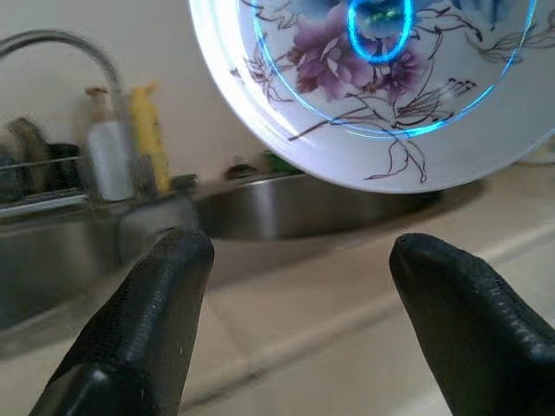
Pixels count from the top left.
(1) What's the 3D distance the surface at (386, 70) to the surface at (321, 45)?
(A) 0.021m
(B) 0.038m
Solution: (B)
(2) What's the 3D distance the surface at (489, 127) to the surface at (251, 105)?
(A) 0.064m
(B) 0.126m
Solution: (B)
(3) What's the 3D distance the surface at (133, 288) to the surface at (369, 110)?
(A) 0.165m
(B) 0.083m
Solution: (A)
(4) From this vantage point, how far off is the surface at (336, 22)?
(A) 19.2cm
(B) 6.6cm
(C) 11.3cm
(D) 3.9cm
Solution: (A)
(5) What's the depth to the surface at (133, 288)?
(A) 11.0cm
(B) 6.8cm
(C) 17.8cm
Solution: (B)
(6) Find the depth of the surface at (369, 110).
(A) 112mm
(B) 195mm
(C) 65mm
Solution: (B)
